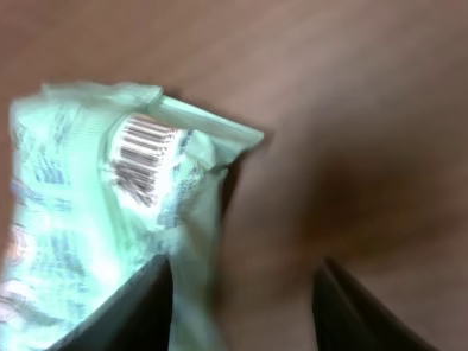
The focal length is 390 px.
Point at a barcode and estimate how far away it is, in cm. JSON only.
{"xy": [145, 135], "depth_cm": 9.9}
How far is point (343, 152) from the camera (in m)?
0.121
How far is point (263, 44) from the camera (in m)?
0.126
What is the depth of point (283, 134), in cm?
12.4
